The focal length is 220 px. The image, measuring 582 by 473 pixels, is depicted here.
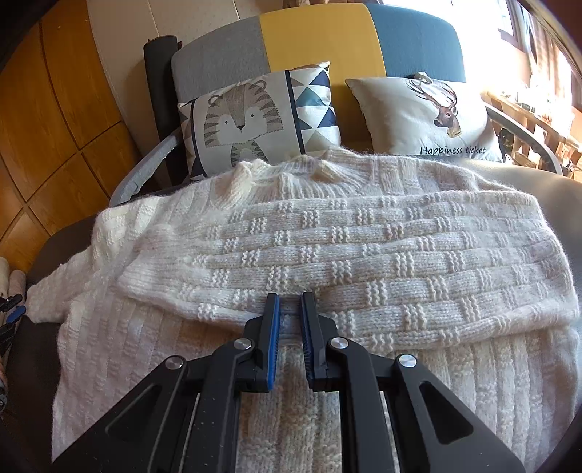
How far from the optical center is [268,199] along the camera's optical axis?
19.3 centimetres

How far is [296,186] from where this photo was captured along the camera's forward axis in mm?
193

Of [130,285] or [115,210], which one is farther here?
[115,210]

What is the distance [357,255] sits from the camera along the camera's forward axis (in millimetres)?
126

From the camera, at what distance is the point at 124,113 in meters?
0.870

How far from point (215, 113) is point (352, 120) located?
429mm

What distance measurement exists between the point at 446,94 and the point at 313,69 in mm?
421

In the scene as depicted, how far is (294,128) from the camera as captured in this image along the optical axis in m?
0.563

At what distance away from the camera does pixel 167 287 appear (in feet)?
0.456

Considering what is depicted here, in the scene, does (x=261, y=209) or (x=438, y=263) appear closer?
(x=438, y=263)

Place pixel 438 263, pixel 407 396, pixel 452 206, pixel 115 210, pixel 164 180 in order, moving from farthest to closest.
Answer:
pixel 164 180 > pixel 115 210 > pixel 452 206 > pixel 438 263 > pixel 407 396

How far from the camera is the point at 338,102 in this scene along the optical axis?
0.593 meters

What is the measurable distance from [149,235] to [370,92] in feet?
2.119

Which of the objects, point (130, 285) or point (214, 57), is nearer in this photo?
point (130, 285)

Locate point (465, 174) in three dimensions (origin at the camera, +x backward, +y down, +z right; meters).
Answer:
(-0.156, -0.066, 0.171)

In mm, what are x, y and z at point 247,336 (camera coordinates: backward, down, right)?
(-88, 40, -17)

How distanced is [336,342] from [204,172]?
27.98 inches

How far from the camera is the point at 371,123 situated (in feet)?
1.762

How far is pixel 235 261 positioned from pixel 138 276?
0.085m

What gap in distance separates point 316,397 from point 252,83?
722mm

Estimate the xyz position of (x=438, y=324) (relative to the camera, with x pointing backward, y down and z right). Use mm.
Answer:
(-88, 41, 77)

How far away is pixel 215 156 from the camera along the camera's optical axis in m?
0.630

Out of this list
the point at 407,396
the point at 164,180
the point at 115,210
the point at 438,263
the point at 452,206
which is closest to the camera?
the point at 407,396
